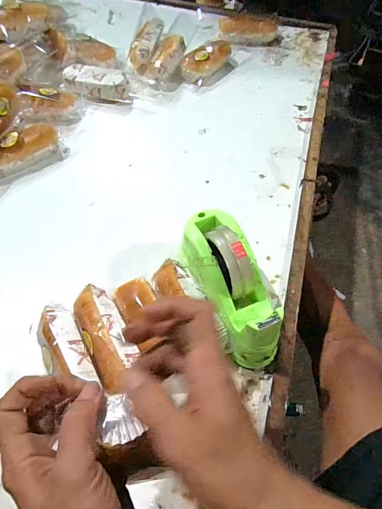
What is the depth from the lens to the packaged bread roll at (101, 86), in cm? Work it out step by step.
Edges: (63, 80), (129, 88)
Actual size across the line of sight ≈ 14.1 cm
Size in pixels = √((129 - 63)² + (88 - 80)²) = 66 px
Focal length ≈ 330 px
Distance from the camera = focal length · actual size / size in pixels = 330 · 14.1 / 66 = 70.5 cm
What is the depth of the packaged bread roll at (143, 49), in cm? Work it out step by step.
Edges: (157, 17), (133, 69)
Actual size across the line of sight ≈ 13.6 cm
Size in pixels = √((157 - 133)² + (69 - 17)²) = 57 px
Distance from the camera = focal length · actual size / size in pixels = 330 · 13.6 / 57 = 78.7 cm
